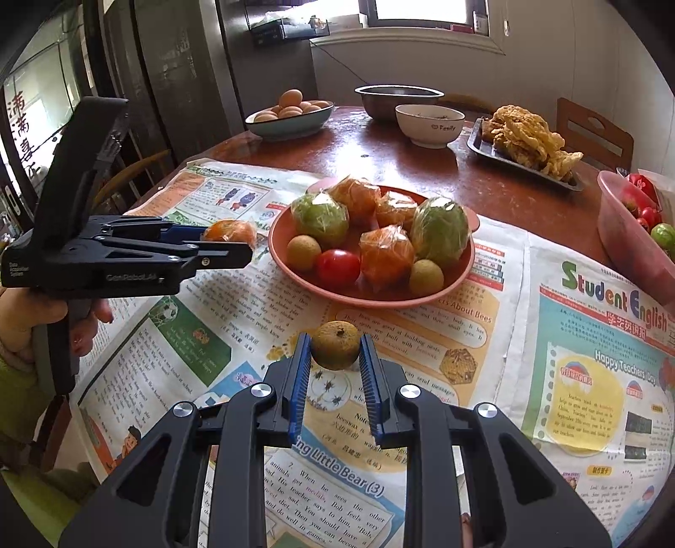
* **camera range to pixel [351, 189]:** 201 millimetres
* **pixel [349, 118] camera depth:** 510 millimetres
* **distance from camera to pixel [383, 394]:** 75 millimetres
* **depth offset pixel [382, 338] relative to pixel [344, 351]:** 45 millimetres
* **pixel [268, 455] or pixel [217, 110] nearer camera:** pixel [268, 455]
